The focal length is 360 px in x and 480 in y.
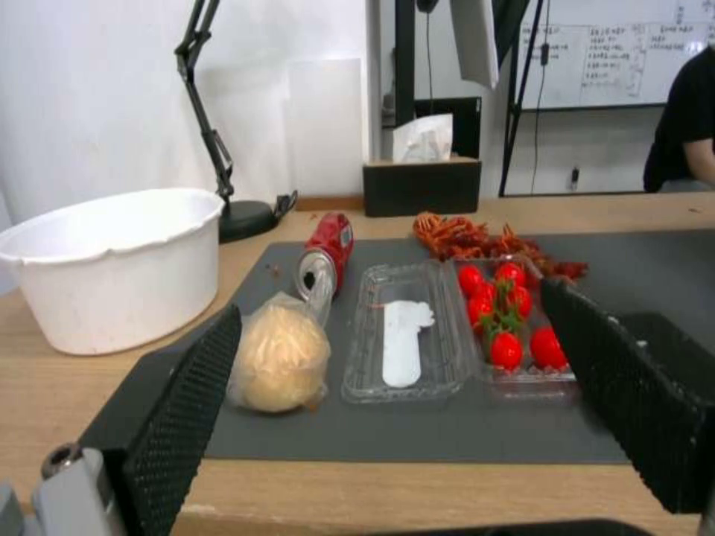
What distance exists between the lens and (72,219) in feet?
1.559

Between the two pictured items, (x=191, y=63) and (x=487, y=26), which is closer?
(x=191, y=63)

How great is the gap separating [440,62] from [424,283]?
8.178 feet

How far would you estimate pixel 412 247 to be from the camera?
592 mm

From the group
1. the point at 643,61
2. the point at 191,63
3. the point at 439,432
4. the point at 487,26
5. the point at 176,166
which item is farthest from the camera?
the point at 643,61

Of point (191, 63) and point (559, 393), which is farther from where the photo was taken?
point (191, 63)

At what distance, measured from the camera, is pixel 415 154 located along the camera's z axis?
75.6 cm

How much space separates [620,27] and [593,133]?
22.26 inches

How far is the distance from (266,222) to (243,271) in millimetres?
169

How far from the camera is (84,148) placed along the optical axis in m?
0.876

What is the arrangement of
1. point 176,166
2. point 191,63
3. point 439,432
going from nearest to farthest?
point 439,432 < point 191,63 < point 176,166

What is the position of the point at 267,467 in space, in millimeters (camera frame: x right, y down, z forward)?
(-63, 101, 261)

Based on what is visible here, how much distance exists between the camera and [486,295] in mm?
394

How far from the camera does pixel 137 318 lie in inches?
14.94

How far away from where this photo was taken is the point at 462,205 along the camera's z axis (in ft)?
2.394

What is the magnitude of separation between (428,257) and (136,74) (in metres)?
0.728

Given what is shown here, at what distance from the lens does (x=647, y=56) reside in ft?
8.107

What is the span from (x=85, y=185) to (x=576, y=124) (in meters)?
3.079

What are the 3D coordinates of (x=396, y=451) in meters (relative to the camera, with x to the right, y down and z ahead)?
(0.029, 0.094, 0.265)

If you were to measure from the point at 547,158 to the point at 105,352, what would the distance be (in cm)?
314.2

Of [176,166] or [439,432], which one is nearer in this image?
[439,432]

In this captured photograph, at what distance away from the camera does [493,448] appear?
0.261m

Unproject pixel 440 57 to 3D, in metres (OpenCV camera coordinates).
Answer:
(0.594, -1.160, 2.600)
